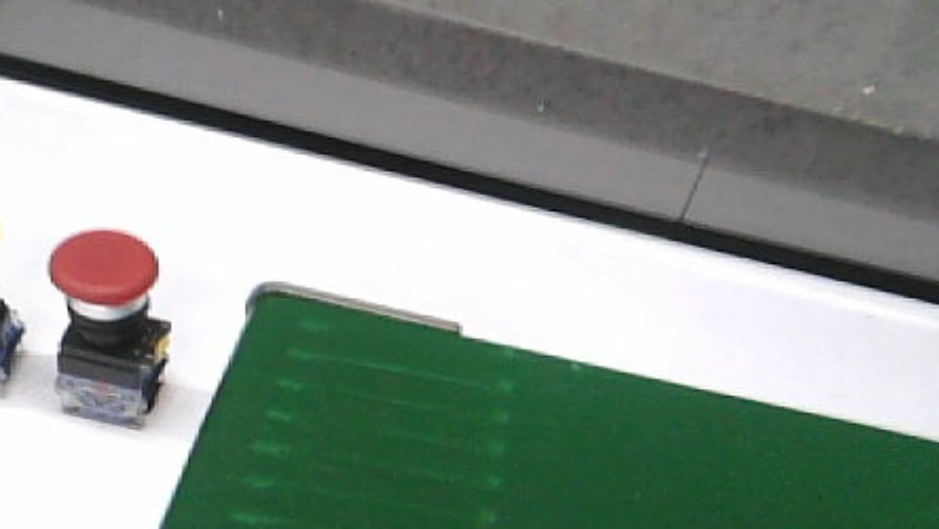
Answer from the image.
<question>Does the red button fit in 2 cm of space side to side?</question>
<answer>No.</answer>
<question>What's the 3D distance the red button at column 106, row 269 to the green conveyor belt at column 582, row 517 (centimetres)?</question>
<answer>19.2 cm.</answer>
